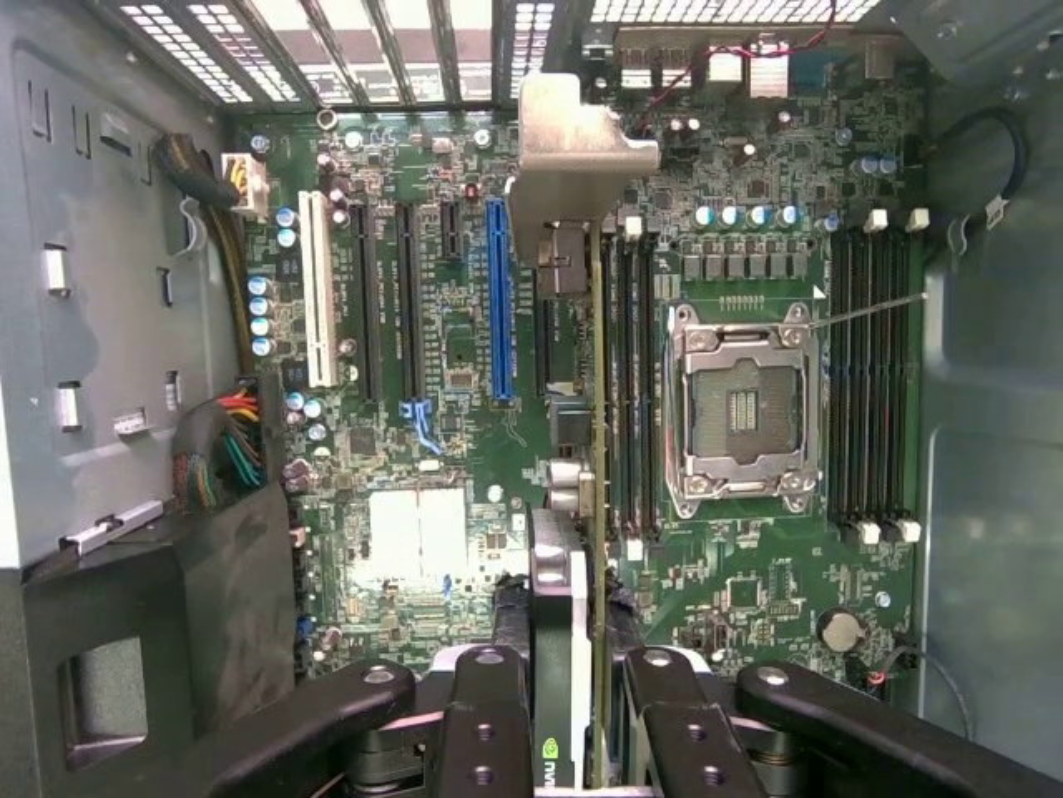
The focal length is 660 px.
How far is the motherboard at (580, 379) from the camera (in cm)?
31.7
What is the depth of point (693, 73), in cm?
28.4
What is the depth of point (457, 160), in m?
0.299
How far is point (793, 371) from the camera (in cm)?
31.4
